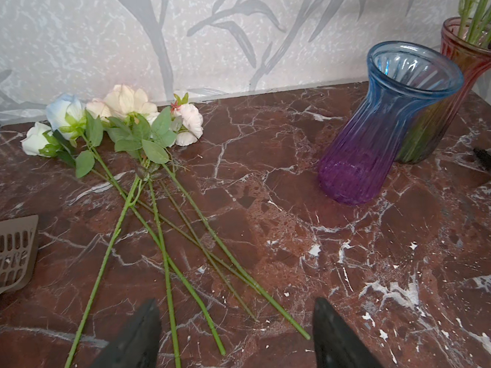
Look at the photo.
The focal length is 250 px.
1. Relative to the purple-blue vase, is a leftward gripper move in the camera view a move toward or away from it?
away from
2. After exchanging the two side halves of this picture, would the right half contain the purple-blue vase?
no
